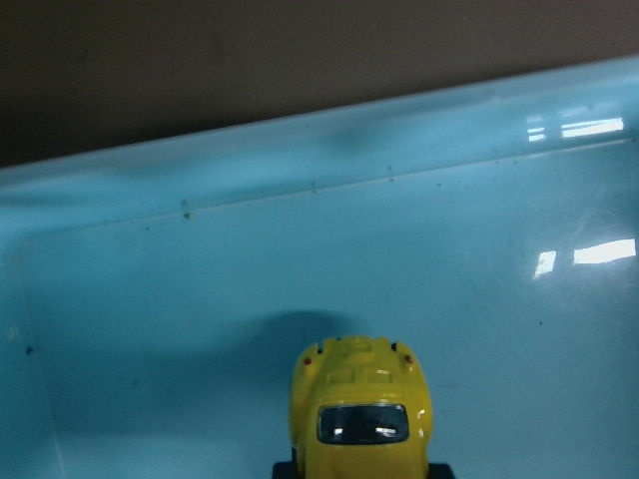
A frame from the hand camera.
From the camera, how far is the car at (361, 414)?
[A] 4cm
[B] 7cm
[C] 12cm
C
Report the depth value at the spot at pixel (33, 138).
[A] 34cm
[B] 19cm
B
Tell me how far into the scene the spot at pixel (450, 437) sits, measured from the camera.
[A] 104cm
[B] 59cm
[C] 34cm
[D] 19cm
D
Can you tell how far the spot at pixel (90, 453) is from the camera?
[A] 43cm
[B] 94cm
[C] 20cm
C
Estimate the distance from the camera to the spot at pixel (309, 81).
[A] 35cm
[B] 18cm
B
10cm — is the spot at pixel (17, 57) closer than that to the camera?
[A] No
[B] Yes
A
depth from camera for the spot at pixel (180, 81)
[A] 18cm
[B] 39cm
A
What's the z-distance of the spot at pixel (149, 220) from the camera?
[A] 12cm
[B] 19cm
B
